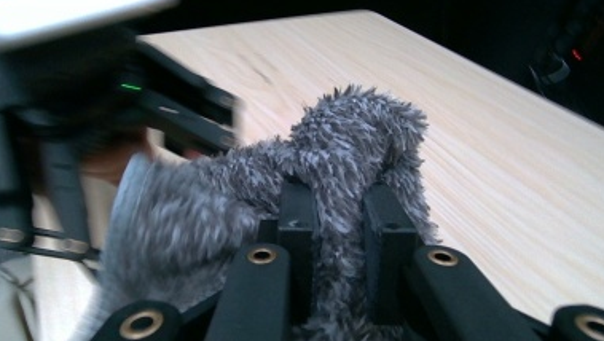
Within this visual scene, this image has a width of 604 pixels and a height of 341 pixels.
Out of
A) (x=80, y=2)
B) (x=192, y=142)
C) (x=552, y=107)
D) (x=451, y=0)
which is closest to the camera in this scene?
(x=80, y=2)

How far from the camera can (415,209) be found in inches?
3.88

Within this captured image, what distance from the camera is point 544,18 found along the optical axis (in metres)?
1.35

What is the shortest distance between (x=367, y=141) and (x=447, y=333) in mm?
51

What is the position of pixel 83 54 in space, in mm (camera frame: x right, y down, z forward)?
(-90, -47, 140)

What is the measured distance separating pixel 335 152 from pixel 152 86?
0.432 ft

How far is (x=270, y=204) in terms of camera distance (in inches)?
3.67

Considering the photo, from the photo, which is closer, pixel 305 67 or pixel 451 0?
pixel 305 67

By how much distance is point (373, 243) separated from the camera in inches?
3.04

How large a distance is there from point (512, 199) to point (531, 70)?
1.51 meters

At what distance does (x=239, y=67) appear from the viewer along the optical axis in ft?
1.53

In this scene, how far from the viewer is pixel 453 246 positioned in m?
0.27

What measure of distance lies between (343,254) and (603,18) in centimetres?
202.6

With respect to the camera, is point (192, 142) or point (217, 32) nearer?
point (192, 142)

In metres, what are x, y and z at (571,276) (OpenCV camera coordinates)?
(0.204, 0.080, 0.262)

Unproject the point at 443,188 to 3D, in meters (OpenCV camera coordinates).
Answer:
(0.132, 0.017, 0.323)

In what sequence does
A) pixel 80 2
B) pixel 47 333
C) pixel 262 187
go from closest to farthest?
pixel 262 187 < pixel 80 2 < pixel 47 333

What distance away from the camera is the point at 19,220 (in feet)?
0.44

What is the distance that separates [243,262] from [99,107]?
12.7 centimetres

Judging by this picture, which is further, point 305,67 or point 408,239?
point 305,67

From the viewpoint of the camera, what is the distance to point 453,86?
19.07 inches

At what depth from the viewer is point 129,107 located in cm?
16.5
